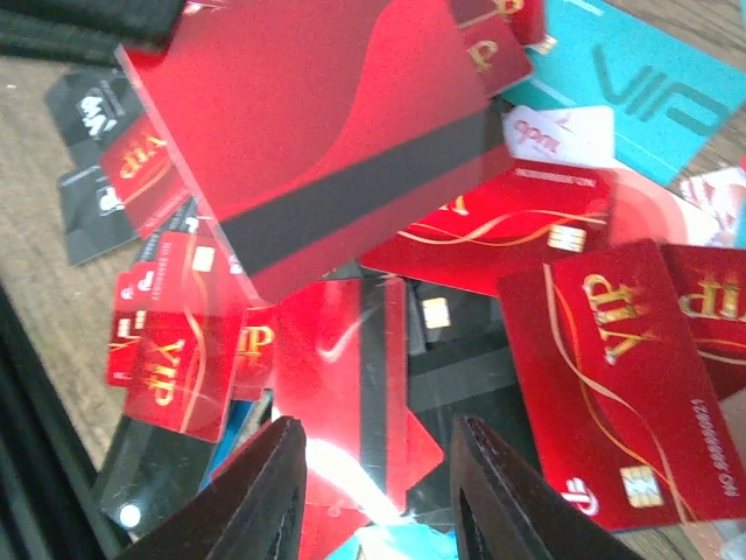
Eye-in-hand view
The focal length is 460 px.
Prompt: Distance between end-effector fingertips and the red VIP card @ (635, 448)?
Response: Close to 9.2 cm.

